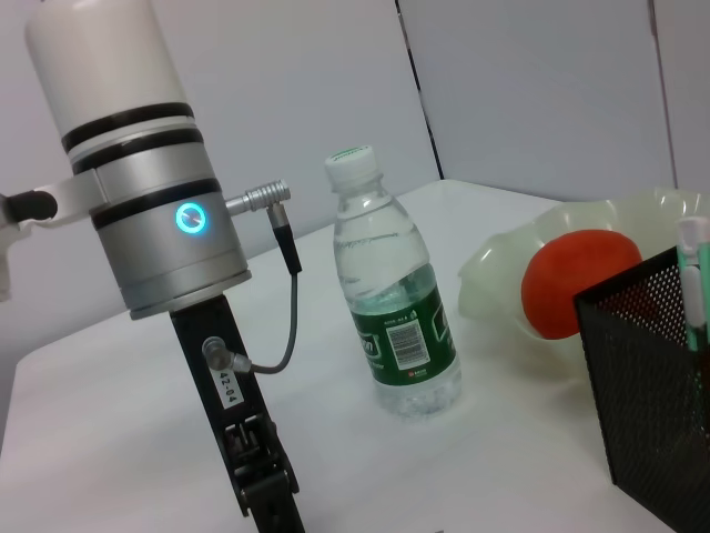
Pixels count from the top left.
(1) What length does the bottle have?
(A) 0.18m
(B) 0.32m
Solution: A
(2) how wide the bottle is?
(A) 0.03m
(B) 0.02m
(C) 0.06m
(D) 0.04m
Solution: C
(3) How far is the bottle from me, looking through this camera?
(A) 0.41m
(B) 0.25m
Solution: A
